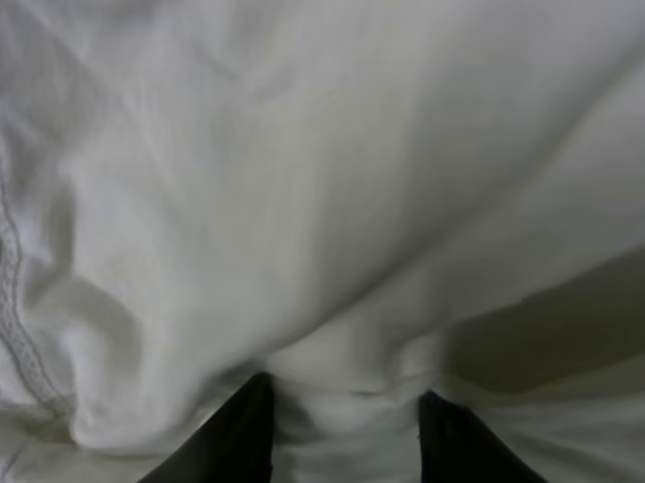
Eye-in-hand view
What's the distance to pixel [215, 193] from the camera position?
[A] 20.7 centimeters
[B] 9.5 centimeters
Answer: B
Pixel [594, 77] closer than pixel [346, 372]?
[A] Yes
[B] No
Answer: A
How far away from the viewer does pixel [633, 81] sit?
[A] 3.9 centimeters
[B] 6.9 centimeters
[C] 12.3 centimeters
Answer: B
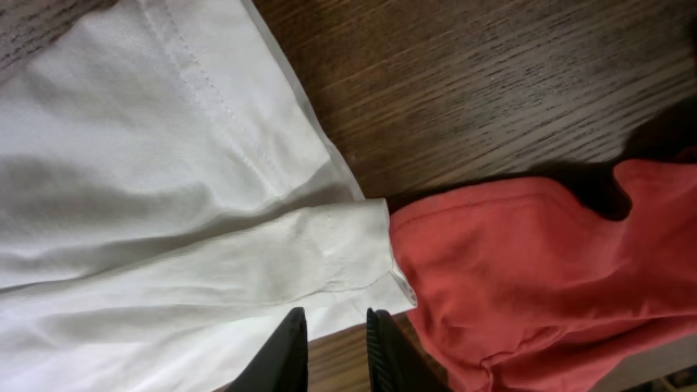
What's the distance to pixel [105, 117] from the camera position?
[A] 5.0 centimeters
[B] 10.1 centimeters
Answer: B
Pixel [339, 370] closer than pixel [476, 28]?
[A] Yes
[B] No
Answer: B
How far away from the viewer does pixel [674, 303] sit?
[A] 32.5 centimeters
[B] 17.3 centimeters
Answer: B
